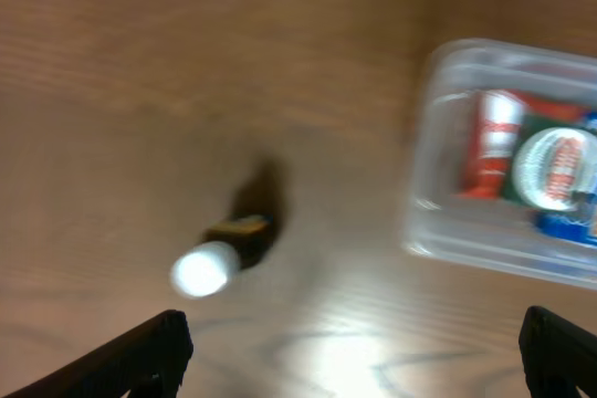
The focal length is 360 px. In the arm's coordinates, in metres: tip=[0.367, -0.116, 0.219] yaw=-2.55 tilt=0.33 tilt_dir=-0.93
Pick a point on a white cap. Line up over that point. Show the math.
White cap: pixel (207, 266)
Going straight down, the gripper lands at: (349, 204)
Error right in the image ≈ -0.087 m
Error up in the image ≈ -0.025 m
Image right, in the arm's axes = (cos(yaw), sin(yaw)) = (cos(-2.55), sin(-2.55)) = (-0.830, -0.558)
Image up, in the arm's axes = (-sin(yaw), cos(yaw)) = (0.558, -0.830)
Move = error right × image right + error up × image up = -0.087 × (-0.830, -0.558) + (-0.025) × (0.558, -0.830) = (0.058, 0.069) m
Target = tip + move = (0.367, -0.116) + (0.058, 0.069) = (0.425, -0.047) m
Distance to move = √(0.058² + 0.069²) = 0.090 m
Lined up before moving (within 0.02 m)? 0.090 ≥ 0.02, so no
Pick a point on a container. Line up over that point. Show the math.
Container: pixel (468, 231)
Going straight down, the gripper lands at: (349, 204)
Error right in the image ≈ 0.108 m
Error up in the image ≈ -0.023 m
Image right, in the arm's axes = (cos(yaw), sin(yaw)) = (cos(-2.55), sin(-2.55)) = (-0.830, -0.558)
Image up, in the arm's axes = (-sin(yaw), cos(yaw)) = (0.558, -0.830)
Move = error right × image right + error up × image up = 0.108 × (-0.830, -0.558) + (-0.023) × (0.558, -0.830) = (-0.102, -0.041) m
Target = tip + move = (0.367, -0.116) + (-0.102, -0.041) = (0.265, -0.157) m
Distance to move = √((-0.102)² + (-0.041)²) = 0.110 m
Lined up before moving (within 0.02 m)? 0.110 ≥ 0.02, so no
